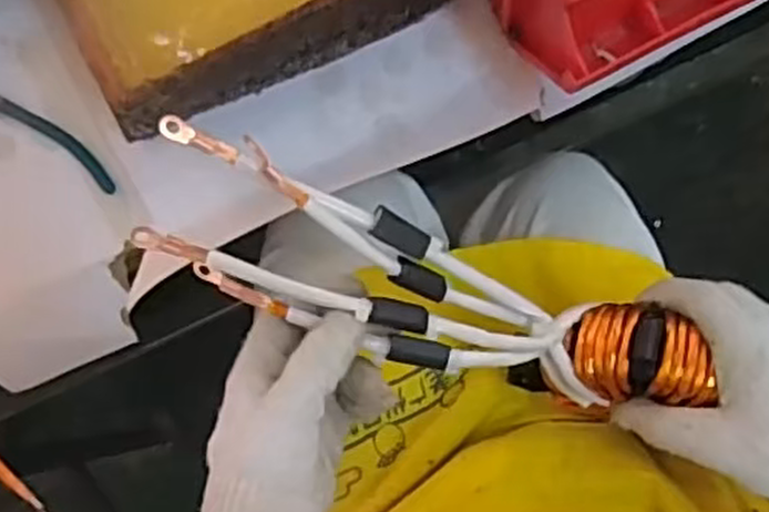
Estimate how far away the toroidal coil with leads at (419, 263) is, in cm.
44.7
